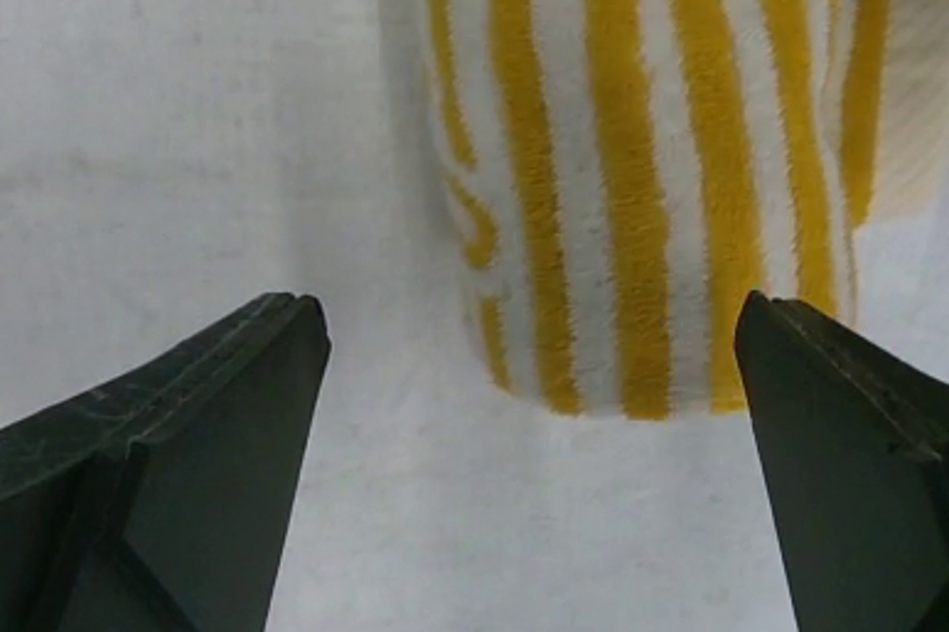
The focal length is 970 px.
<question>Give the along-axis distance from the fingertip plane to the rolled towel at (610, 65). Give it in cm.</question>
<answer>4.5</answer>
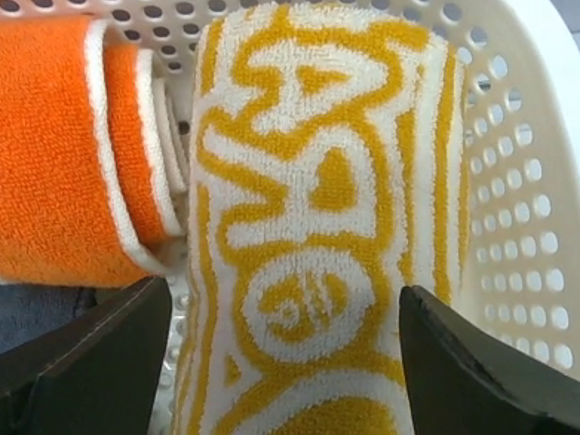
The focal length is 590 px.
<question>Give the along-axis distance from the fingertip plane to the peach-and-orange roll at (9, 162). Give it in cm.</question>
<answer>4.0</answer>
